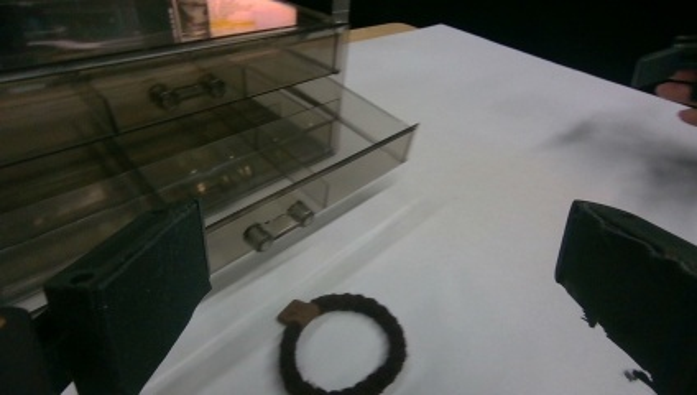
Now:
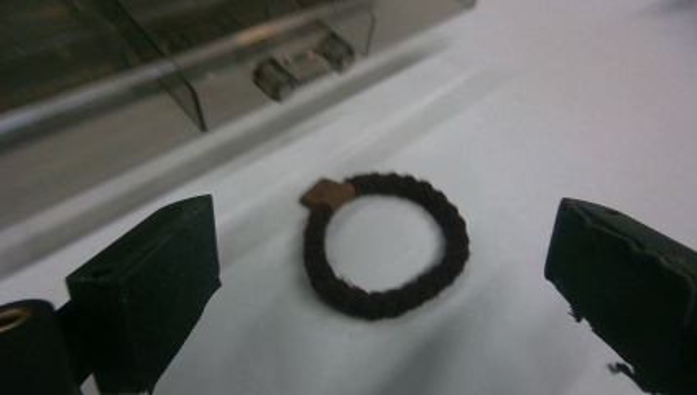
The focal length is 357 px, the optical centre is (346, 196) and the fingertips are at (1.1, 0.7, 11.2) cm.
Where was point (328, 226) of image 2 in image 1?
[298, 339]
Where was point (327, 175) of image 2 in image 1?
[298, 297]
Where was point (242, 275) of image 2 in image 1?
[231, 383]
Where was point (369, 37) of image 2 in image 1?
[325, 197]
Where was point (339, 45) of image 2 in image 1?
[302, 209]
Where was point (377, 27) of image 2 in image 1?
[330, 190]
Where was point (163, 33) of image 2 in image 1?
[177, 196]
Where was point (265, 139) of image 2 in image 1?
[251, 270]
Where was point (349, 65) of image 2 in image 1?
[311, 219]
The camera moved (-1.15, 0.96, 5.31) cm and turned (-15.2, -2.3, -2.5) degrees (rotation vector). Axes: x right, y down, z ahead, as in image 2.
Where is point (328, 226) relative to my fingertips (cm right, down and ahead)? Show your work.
In image 1: (298, 339)
Lens distortion: small
With the camera's turn undone = (298, 339) rotated by (15.2, 2.3, 2.5) degrees = (311, 235)
Shift in x = 311 − 328 = -17 px
Pixels from centre = 311 − 346 = -35 px
Depth = (focal length × move right − pixels from centre × move ahead) ÷ shift = (357 × (-1.15) − (-35) × 5.31) ÷ (-17) = (-410.55 − (-185.85)) ÷ (-17) = -224.7 ÷ (-17) = 13.2 cm
Right of the camera = (x − centre x) × depth ÷ focal length = (328 − 346) × 13.2 ÷ 357 = -0.7 cm
Down from the camera = (y − centre y) × depth ÷ focal length = (226 − 196) × 13.2 ÷ 357 = 1.1 cm
From the fingertips = (right, down, depth) − fingertips = (-0.7, 1.1, 13.2) − (1.1, 0.7, 11.2) = (-1.8, 0.4, 2.0) cm
Would the fingertips close on that exact spot? no
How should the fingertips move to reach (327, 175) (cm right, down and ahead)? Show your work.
In image 1: (298, 297)
Lens distortion: small
With the camera's turn undone = (298, 297) rotated by (15.2, 2.3, 2.5) degrees = (312, 198)
Shift in y = 198 − 175 = 23 px
Pixels from centre = 198 − 196 = 2 px
Depth = (focal length × move down − pixels from centre × move ahead) ÷ shift = (357 × 0.96 − 2 × 5.31) ÷ 23 = (342.72 − 10.62) ÷ 23 = 332.1 ÷ 23 = 14.4 cm
Right of the camera = (x − centre x) × depth ÷ focal length = (327 − 346) × 14.4 ÷ 357 = -0.8 cm
Down from the camera = (y − centre y) × depth ÷ focal length = (175 − 196) × 14.4 ÷ 357 = -0.8 cm
From the fingertips = (right, down, depth) − fingertips = (-0.8, -0.8, 14.4) − (1.1, 0.7, 11.2) = (-1.9, -1.5, 3.2) cm
Would the fingertips close on that exact spot? no
